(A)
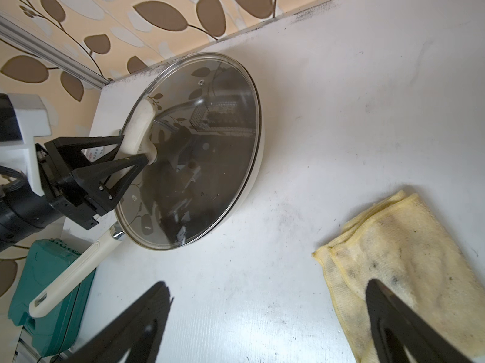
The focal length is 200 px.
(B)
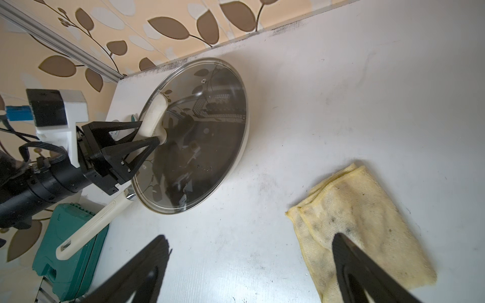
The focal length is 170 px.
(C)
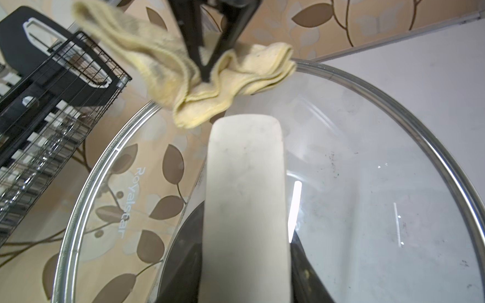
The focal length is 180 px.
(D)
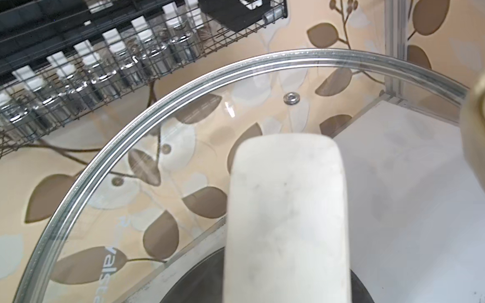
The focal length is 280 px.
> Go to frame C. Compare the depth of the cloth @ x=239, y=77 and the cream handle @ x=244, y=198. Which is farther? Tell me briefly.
The cloth is more distant.
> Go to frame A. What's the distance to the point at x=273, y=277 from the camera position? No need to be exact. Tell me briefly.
About 301 mm from the camera.
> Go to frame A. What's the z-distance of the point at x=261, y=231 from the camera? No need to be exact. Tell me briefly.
That's 326 mm.
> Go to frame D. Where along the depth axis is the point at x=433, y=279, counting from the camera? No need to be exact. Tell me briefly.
Roughly 335 mm from the viewpoint.
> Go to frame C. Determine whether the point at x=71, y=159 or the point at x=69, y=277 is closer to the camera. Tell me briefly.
The point at x=69, y=277 is closer to the camera.
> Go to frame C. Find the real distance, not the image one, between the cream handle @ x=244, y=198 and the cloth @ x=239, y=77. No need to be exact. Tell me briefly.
Around 108 mm, point to point.
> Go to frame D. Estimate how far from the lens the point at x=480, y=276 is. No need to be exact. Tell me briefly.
I'd say 313 mm.
